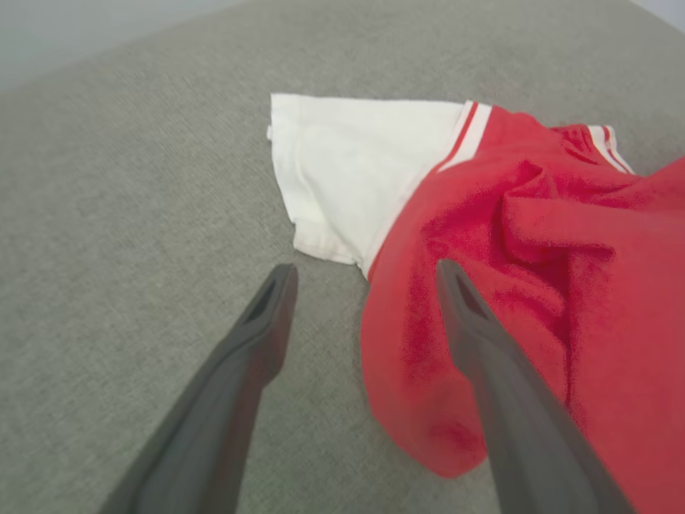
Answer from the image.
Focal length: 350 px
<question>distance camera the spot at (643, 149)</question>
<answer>222 mm.</answer>
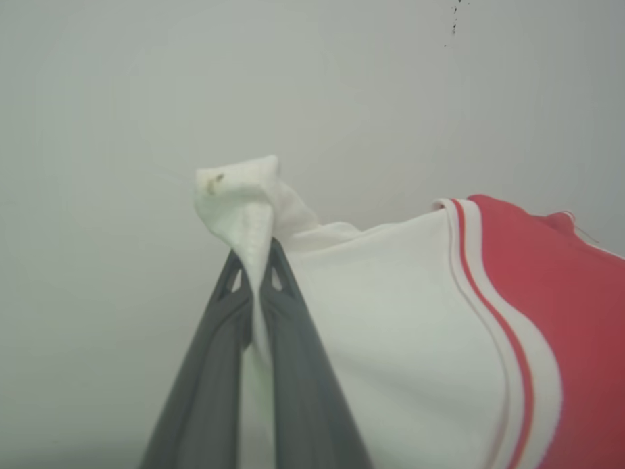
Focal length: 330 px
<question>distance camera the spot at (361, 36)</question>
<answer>342 mm.</answer>
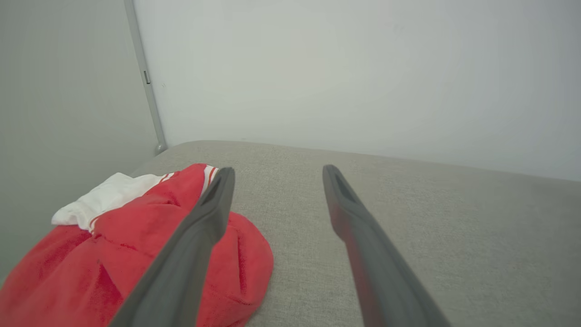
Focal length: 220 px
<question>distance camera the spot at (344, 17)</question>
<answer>505 mm.</answer>
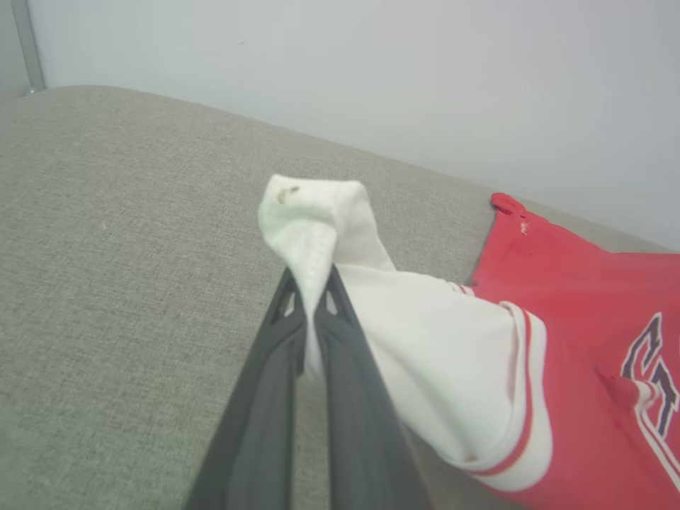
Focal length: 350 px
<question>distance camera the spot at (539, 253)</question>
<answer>316 mm.</answer>
